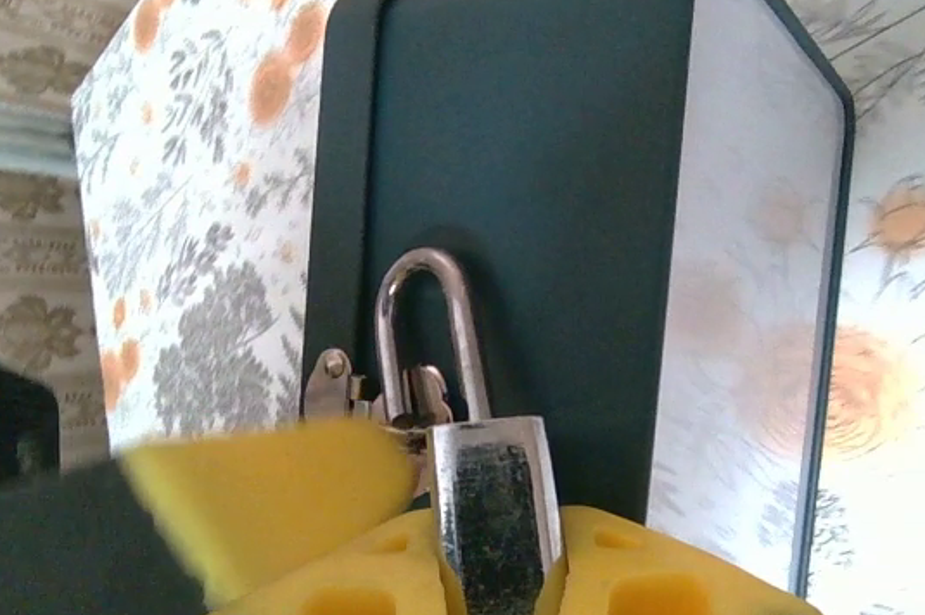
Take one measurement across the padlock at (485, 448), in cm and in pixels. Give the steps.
Real span ≈ 1.4 cm
Edge pixels: (429, 470), (544, 426)
Apparent span = √((544 - 429)² + (470 - 426)²) = 123 px
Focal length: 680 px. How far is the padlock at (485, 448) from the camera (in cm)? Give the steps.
Distance from the camera = focal length × real span / apparent span = 680 × 1.4 / 123 = 7.7 cm
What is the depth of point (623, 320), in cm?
9.5
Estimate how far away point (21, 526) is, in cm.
8.3
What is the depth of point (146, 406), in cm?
47.0
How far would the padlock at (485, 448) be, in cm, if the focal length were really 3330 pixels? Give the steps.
Distance from the camera = focal length × real span / apparent span = 3330 × 1.4 / 123 = 37.9 cm
